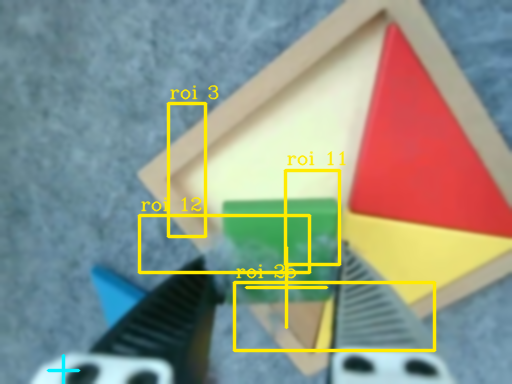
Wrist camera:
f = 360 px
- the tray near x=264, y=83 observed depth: 5.2 inches
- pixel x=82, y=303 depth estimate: 7.2 inches
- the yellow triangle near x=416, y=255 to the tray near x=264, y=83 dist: 3.5 inches
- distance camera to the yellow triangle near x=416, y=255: 5.7 inches
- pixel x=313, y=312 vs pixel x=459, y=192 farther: Pixel x=313, y=312
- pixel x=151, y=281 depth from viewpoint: 6.8 inches
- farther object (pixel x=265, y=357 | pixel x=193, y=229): Pixel x=265, y=357
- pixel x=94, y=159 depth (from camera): 6.2 inches
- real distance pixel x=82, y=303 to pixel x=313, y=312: 4.5 inches
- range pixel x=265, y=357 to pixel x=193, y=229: 3.1 inches
